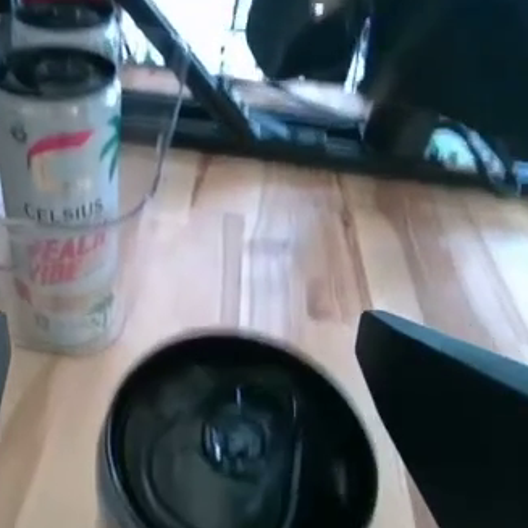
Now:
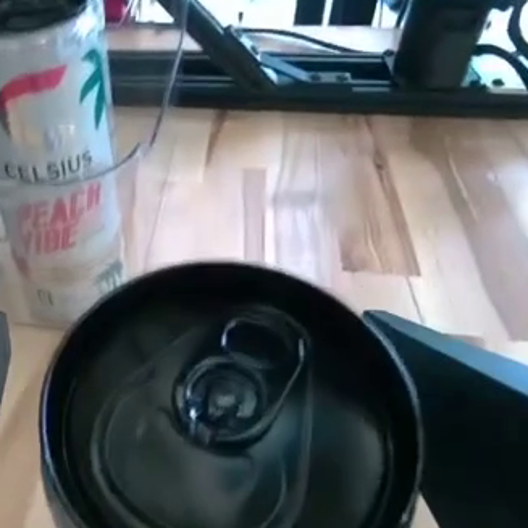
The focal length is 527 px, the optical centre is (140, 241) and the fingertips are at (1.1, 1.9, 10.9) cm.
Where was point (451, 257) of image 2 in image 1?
[403, 313]
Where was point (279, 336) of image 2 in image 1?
[278, 397]
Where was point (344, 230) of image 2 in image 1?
[312, 280]
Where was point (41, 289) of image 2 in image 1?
[39, 315]
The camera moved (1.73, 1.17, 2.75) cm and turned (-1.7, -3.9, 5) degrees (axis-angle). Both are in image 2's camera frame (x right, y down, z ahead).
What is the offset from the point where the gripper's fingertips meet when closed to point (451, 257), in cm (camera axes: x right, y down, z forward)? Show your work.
Same point in image 1: (403, 313)
Lens distortion: small
With the camera's turn undone = (403, 313) rotated by (1.7, 3.9, -5) degrees = (453, 274)
Disparity in y = 274 − 257 = 17 px
Pixels from centre = 274 − 241 = 33 px
Depth = (focal length × move down − pixels from centre × move ahead) / disparity = (527 × 1.17 − 33 × 2.75) / 17 = (616.59 − 90.75) / 17 = 525.84 / 17 = 30.9 cm
Right of the camera ≈ 18.4 cm
Down from the camera ≈ 0.9 cm
Offset = (right, down, depth) − fingertips = (18.4, 0.9, 30.9) − (1.1, 1.9, 10.9) = (17.3, -1.0, 20.0) cm
Between the fingers? no
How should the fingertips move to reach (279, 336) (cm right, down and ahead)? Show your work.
Same point in image 1: (278, 397)
Lens distortion: small
With the camera's turn undone = (278, 397) rotated by (1.7, 3.9, -5) degrees = (328, 369)
Disparity in x = 328 − 279 = 49 px
Pixels from centre = 328 − 140 = 188 px
Depth = (focal length × move right − pixels from centre × move ahead) / disparity = (527 × 1.73 − 188 × 2.75) / 49 = (911.71 − 517) / 49 = 394.71 / 49 = 8.1 cm
Right of the camera = (x − centre x) × depth / focal length = (279 − 140) × 8.1 / 527 = 2.1 cm
Down from the camera = (y − centre y) × depth / focal length = (336 − 241) × 8.1 / 527 = 1.5 cm
Offset = (right, down, depth) − fingertips = (2.1, 1.5, 8.1) − (1.1, 1.9, 10.9) = (1.0, -0.4, -2.8) cm
Between the fingers? maybe
